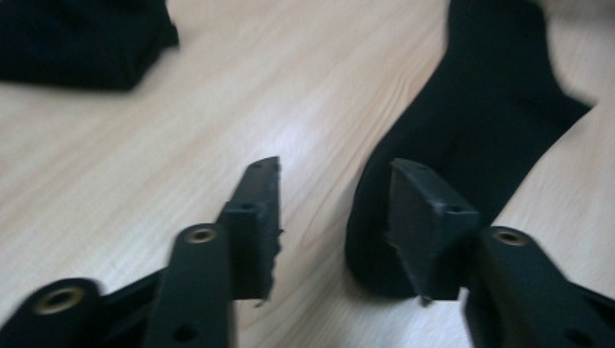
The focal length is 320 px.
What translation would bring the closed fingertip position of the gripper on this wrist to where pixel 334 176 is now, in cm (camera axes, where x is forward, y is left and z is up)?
(4.7, -0.4, 0.7)

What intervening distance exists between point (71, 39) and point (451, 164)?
213 mm

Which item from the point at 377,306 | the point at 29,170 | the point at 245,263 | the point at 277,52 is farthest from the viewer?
the point at 277,52

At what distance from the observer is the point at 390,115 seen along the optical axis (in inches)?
7.32

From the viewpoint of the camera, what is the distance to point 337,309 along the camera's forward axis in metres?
0.126

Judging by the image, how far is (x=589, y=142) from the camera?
7.25 inches

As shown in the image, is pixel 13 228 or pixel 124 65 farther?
pixel 124 65

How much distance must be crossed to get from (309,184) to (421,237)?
0.270 feet

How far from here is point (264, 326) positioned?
0.398ft

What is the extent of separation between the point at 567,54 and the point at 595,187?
0.399ft

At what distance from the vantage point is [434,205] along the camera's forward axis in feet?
0.244

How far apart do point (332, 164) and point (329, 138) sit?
17 mm

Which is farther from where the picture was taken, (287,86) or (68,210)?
(287,86)

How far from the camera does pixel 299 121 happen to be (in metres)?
0.179

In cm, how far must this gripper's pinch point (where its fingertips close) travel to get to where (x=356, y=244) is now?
3.2

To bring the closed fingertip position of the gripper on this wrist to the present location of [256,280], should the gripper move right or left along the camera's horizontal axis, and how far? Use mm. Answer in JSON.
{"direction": "left", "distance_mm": 22}

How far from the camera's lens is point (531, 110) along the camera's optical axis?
19.1 cm

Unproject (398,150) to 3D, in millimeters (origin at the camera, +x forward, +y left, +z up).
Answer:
(169, -48, 13)

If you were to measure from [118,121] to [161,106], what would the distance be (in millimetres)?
24

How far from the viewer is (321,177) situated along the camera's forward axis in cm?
16.0

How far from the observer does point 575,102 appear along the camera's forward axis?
19.9 centimetres

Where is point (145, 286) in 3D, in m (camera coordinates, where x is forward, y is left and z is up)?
(0.067, 0.034, -0.024)

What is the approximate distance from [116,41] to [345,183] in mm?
148

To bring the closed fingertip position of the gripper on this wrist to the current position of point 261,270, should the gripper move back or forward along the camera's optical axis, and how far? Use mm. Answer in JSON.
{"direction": "back", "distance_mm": 37}

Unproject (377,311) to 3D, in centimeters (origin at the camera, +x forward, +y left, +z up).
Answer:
(12.7, -2.8, -5.5)

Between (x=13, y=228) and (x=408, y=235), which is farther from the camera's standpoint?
(x=13, y=228)

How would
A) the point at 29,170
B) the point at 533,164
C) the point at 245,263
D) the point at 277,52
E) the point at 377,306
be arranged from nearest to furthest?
1. the point at 245,263
2. the point at 377,306
3. the point at 29,170
4. the point at 533,164
5. the point at 277,52
